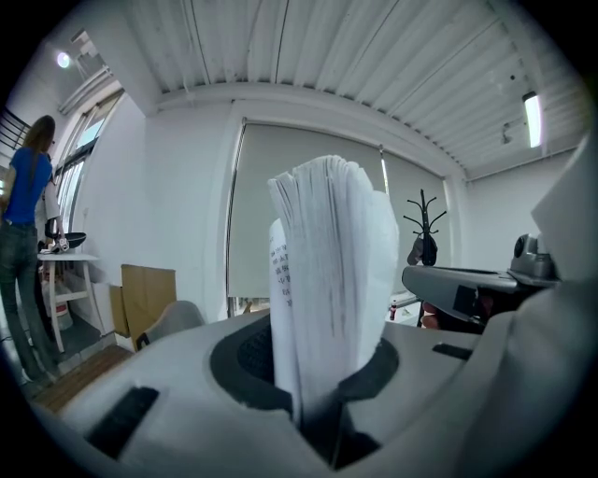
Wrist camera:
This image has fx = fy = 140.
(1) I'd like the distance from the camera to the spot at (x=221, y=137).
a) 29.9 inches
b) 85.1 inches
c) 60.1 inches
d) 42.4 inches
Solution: d)
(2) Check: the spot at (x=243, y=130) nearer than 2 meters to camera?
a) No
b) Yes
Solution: b)
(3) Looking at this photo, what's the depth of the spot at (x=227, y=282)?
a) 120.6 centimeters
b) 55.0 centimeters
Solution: a)
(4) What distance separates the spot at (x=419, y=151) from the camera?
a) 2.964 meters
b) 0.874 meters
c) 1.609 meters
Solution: c)
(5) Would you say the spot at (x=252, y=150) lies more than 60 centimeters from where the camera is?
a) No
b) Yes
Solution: b)
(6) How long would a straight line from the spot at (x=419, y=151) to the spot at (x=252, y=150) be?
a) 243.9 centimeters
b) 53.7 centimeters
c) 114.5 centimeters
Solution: a)
